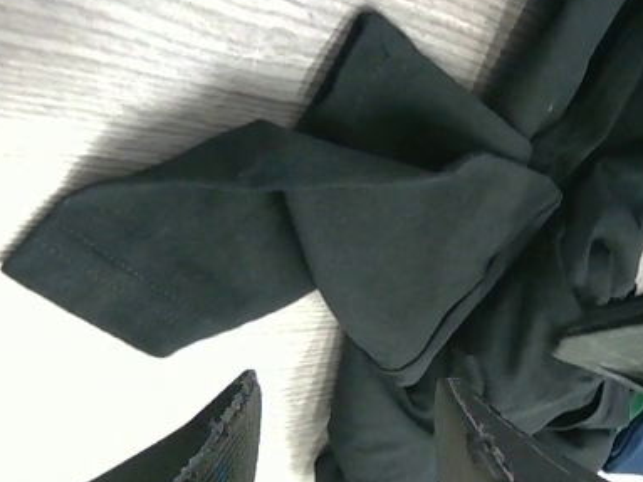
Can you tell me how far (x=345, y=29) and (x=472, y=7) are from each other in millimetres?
52

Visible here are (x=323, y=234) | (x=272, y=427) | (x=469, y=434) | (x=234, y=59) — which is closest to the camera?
(x=469, y=434)

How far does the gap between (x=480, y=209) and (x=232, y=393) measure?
0.14m

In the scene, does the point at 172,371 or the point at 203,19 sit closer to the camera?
the point at 203,19

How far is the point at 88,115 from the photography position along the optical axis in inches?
6.92

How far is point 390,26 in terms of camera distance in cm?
20.5

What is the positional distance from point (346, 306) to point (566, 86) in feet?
0.37

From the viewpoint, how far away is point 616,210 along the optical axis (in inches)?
11.07

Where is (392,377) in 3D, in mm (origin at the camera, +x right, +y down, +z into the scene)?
(31, 59, 281)

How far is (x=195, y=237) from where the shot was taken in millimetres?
208

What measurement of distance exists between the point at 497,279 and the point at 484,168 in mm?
61

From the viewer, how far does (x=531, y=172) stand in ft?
0.80

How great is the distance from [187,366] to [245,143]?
10.4 centimetres

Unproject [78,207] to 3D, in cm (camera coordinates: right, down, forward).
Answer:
(-6.6, -0.9, 18.5)

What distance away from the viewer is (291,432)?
0.32 m

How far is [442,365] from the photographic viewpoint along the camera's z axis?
290 millimetres

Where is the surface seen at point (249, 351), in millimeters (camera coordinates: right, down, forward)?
(-29, 45, 269)

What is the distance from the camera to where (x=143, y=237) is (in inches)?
7.88

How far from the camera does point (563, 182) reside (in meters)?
0.28

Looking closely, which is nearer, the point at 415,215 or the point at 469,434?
the point at 469,434

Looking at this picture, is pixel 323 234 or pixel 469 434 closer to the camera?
pixel 469 434

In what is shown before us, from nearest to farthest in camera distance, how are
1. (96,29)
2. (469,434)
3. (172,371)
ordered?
(469,434), (96,29), (172,371)

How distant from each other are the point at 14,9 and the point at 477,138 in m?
0.15
